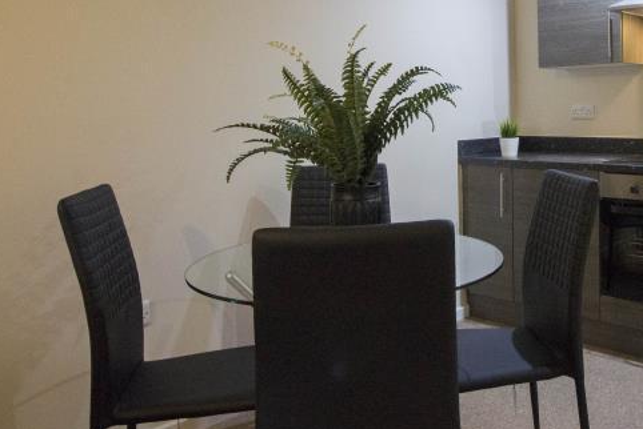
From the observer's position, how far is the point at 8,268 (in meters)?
2.41

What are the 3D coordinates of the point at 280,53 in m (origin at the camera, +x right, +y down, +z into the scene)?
(-0.17, -0.75, 2.94)

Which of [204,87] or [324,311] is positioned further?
[204,87]

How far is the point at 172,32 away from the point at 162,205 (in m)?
0.70

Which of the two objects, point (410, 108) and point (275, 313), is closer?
point (275, 313)

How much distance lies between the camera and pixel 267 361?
1.37 metres

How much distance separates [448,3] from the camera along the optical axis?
362cm

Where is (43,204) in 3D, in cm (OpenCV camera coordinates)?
(-93, -5, 245)

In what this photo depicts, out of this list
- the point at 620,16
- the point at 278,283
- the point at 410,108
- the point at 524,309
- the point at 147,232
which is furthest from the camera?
the point at 620,16

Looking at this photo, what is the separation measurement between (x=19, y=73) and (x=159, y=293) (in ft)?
3.16

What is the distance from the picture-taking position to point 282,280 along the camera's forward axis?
4.26 ft

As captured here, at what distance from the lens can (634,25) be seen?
129 inches

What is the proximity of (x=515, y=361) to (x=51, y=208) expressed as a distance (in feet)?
5.49

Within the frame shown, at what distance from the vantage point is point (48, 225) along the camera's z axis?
97.1 inches

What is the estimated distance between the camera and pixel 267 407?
4.57 ft

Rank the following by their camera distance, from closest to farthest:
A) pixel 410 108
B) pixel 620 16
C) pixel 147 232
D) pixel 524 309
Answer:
1. pixel 410 108
2. pixel 524 309
3. pixel 147 232
4. pixel 620 16

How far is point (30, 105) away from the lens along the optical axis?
2.38 m

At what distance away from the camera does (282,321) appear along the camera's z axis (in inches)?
52.6

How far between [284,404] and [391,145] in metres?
2.18

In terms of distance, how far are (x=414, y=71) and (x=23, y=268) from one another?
1.50 meters

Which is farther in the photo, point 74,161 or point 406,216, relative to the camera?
point 406,216

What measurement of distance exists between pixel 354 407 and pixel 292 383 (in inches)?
5.4

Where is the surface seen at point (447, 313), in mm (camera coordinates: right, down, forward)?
(273, 209, 1334)
